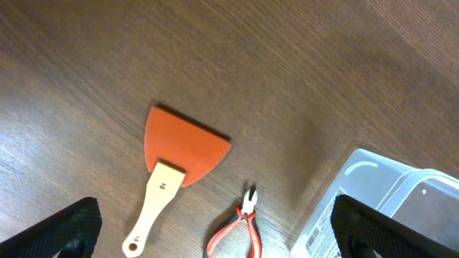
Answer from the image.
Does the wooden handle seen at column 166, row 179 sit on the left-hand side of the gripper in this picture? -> Yep
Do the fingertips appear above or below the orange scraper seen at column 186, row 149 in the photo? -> In the photo, the fingertips are below the orange scraper seen at column 186, row 149.
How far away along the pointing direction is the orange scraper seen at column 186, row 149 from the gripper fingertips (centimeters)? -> 16.4 cm forward.
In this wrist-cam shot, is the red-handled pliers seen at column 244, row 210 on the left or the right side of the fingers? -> It's right for the red-handled pliers seen at column 244, row 210.
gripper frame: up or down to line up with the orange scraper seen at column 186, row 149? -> For pointing at the orange scraper seen at column 186, row 149, the required vertical shift in the gripper's frame is down.
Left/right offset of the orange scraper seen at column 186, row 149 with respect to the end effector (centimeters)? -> 3.6 cm to the left, more or less.
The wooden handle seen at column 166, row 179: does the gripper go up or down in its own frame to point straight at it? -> In the end effector's frame, the vertical direction toward the wooden handle seen at column 166, row 179 is down.
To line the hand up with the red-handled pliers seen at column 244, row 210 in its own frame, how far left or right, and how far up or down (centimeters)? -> You'd move 3.2 cm to the right and 14.9 cm down.
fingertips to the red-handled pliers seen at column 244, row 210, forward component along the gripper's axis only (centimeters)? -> Roughly 14.5 cm ahead of the tips.
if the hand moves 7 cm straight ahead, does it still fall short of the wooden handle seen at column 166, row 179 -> Yep
